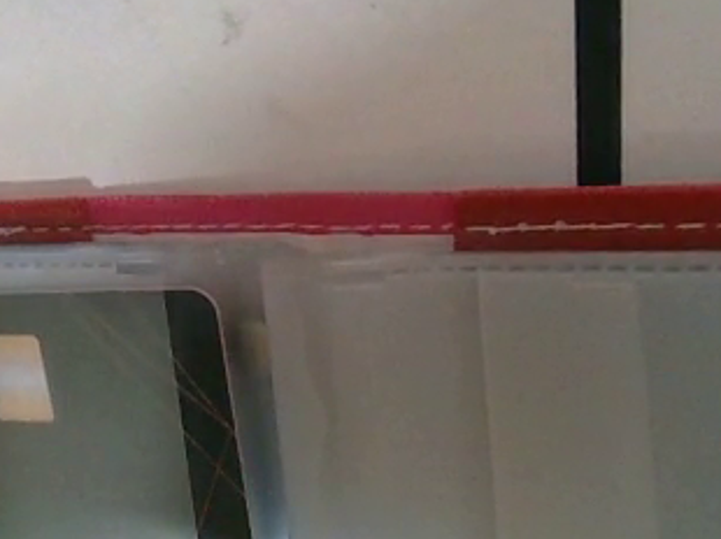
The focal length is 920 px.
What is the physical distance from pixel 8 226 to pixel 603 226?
0.220 feet

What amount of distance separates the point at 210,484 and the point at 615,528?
0.142ft

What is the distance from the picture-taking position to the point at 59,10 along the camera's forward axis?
0.324 feet

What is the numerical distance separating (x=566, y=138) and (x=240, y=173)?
0.109ft

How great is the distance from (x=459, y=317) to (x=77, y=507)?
5.4 cm

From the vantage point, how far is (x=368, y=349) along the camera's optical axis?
0.09m

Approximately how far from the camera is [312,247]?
0.309 feet

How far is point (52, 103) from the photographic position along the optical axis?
0.10 m

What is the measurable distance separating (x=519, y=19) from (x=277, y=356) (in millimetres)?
41

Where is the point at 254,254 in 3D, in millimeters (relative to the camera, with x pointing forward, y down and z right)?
(96, -2, -11)

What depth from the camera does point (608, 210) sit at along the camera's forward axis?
0.09 m

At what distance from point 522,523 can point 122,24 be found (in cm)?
6.7

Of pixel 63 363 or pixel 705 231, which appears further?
pixel 63 363

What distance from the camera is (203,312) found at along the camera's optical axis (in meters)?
0.10

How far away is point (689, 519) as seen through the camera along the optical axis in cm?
8.9

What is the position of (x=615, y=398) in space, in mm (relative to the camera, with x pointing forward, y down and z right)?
(88, 12, 23)

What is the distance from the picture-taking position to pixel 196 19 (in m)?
0.10

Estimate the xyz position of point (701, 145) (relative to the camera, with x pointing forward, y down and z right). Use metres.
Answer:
(0.087, -0.011, 0.030)

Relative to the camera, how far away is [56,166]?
10.4cm
